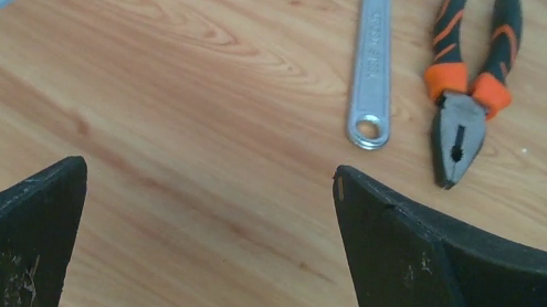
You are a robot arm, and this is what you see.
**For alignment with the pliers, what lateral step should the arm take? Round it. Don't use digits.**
six inches to the right

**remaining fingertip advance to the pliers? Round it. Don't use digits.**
four inches

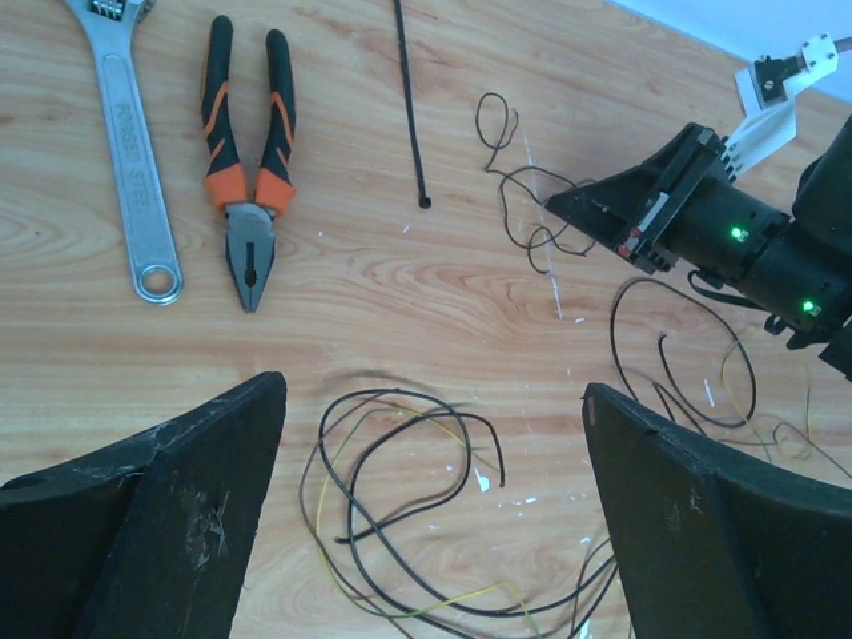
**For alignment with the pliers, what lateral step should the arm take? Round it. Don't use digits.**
five inches to the left

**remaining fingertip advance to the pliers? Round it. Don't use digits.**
six inches

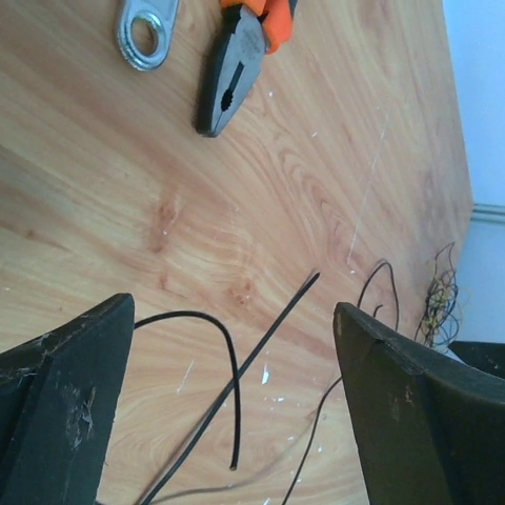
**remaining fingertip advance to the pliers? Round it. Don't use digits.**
six inches

